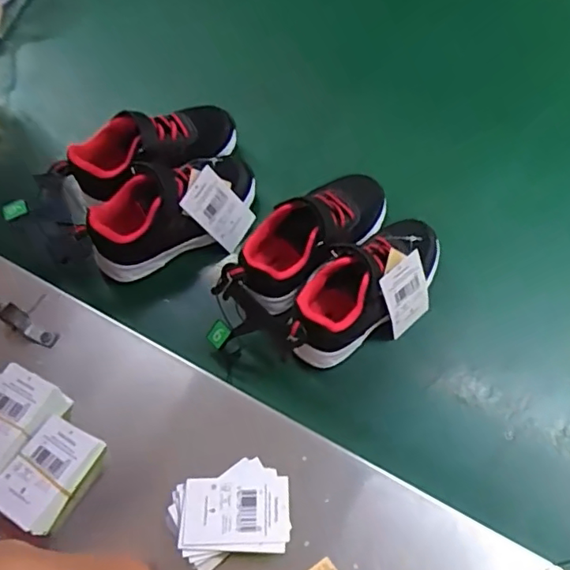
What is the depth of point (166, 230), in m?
0.534
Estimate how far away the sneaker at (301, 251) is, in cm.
54.0
